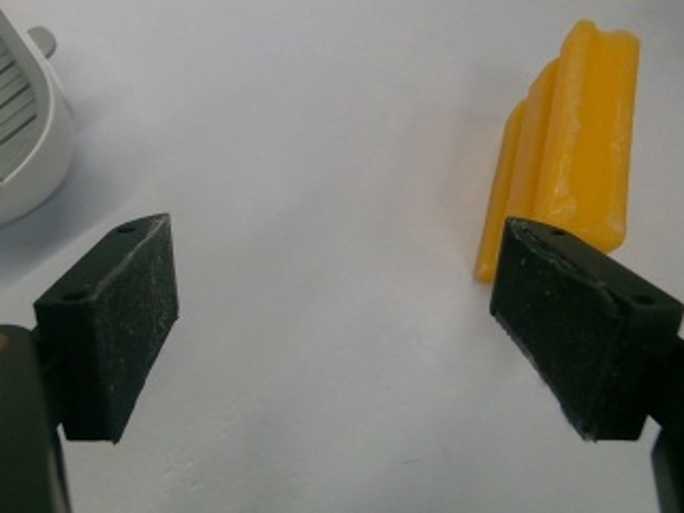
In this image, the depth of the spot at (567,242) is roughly 0.096 m.
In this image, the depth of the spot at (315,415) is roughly 0.200 m.
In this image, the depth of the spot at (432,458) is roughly 0.200 m.
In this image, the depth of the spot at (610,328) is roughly 0.076 m.
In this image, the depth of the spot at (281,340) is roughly 0.210 m.
